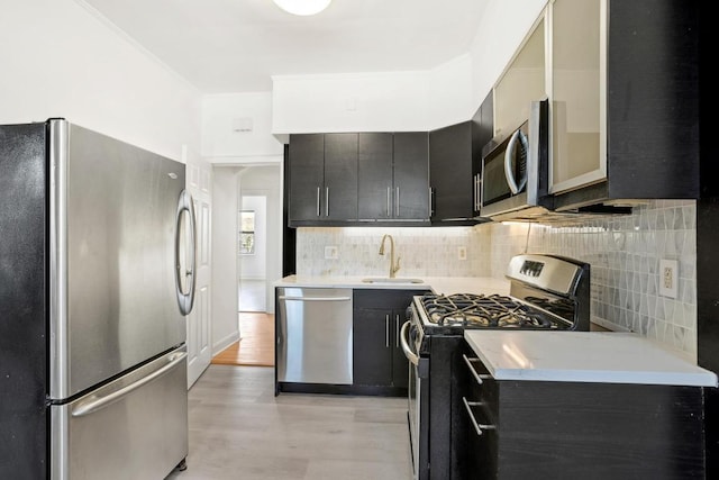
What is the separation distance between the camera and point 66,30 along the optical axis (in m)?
2.24

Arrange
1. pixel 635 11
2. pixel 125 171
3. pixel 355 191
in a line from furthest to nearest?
pixel 355 191 → pixel 125 171 → pixel 635 11

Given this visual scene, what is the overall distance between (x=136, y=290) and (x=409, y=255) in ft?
7.77

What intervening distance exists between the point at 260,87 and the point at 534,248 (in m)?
2.80

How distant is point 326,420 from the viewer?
2.80m

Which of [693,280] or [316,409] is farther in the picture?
[316,409]

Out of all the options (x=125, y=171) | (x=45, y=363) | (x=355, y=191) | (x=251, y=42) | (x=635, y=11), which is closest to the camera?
(x=635, y=11)

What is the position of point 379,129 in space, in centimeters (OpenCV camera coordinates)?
(17, -94, 341)

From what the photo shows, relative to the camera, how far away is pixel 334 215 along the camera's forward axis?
3426 millimetres

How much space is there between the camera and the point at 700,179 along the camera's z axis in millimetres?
1026

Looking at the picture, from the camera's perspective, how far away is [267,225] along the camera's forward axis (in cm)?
645

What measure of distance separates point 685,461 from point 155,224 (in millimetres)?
2132

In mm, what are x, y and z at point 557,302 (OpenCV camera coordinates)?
(832, 264, 1675)

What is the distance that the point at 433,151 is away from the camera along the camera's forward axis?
3.31 meters

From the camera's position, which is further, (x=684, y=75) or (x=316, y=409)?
(x=316, y=409)

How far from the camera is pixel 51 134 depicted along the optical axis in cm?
143

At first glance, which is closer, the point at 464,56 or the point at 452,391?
the point at 452,391

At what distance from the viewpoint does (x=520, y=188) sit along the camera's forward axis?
4.96 ft

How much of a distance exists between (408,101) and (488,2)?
1094 mm

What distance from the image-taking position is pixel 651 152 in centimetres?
102

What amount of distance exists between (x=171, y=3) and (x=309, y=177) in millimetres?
1540

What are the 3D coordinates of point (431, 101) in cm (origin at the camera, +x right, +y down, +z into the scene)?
(61, -117, 338)

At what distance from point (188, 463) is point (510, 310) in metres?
1.97
